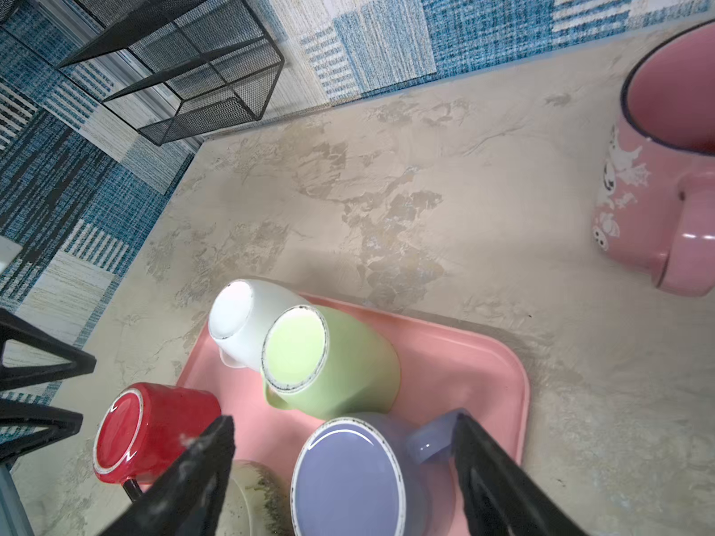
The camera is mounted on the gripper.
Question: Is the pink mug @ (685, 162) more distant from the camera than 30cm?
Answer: No.

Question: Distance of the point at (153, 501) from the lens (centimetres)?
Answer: 5.9

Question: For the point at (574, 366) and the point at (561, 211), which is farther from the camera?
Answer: point at (561, 211)

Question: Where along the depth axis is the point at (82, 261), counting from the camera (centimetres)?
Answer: 61.0

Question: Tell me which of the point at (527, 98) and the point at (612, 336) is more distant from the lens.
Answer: point at (527, 98)

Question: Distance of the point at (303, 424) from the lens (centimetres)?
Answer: 29.2

